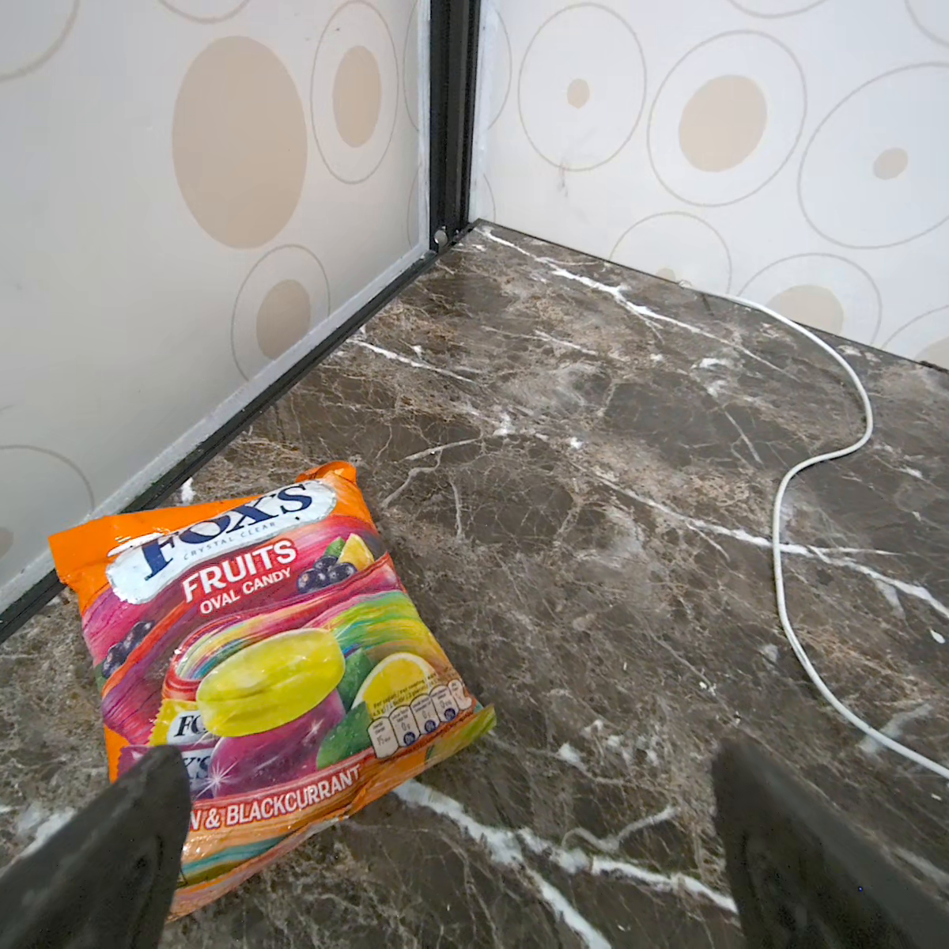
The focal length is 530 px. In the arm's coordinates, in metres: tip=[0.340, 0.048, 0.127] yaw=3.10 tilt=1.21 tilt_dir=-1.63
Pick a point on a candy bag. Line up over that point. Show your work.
Candy bag: pixel (268, 657)
Where the gripper would land: (421, 884)
Gap right in the image ≈ -0.060 m
Gap up in the image ≈ 0.062 m
Image right, in the arm's axes = (cos(yaw), sin(yaw)) = (cos(3.10), sin(3.10)) = (-0.999, 0.042)
Image up, in the arm's axes = (-sin(yaw), cos(yaw)) = (-0.042, -0.999)
Move = gap right · image right + gap up · image up = -0.060 · (-0.999, 0.042) + 0.062 · (-0.042, -0.999) = (0.057, -0.064) m
Goal = tip + move = (0.340, 0.048) + (0.057, -0.064) = (0.397, -0.016) m
Length of the move = √(0.057² + (-0.064)²) = 0.086 m
Lined up already (within 0.02 m)? 0.086 ≥ 0.02, so no
